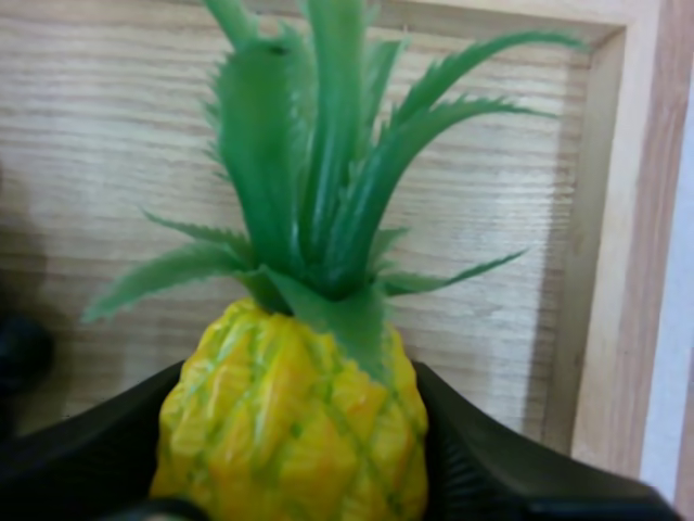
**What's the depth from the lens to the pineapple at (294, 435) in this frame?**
7.0 centimeters

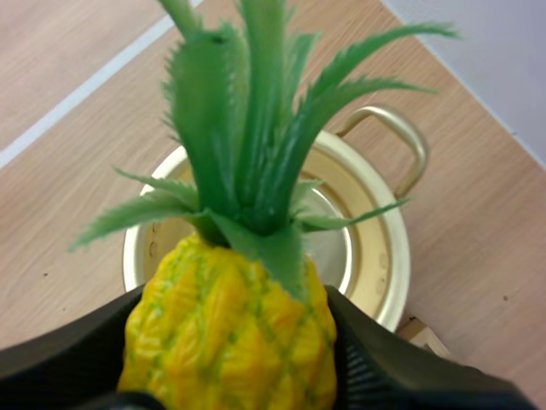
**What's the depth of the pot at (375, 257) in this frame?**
18.7 centimeters

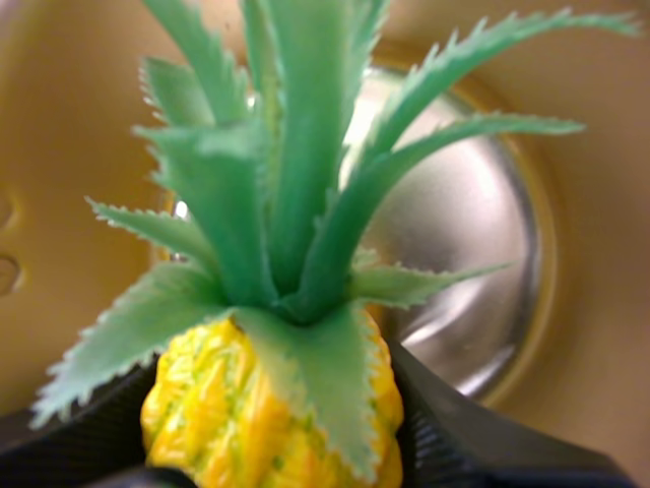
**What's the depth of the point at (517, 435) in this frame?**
6.7 centimeters

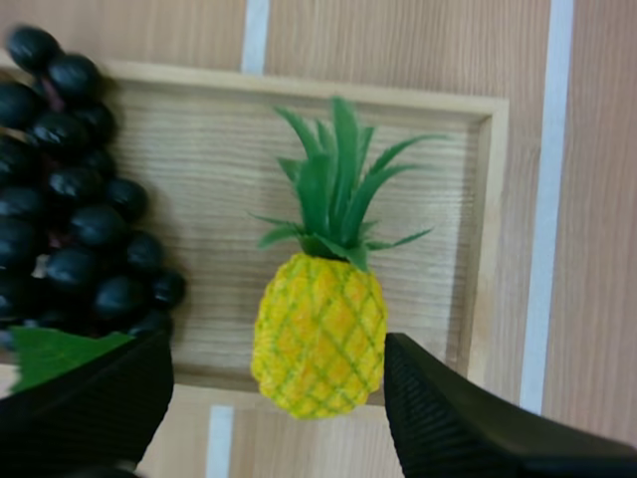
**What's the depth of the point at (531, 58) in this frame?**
20.6 centimeters

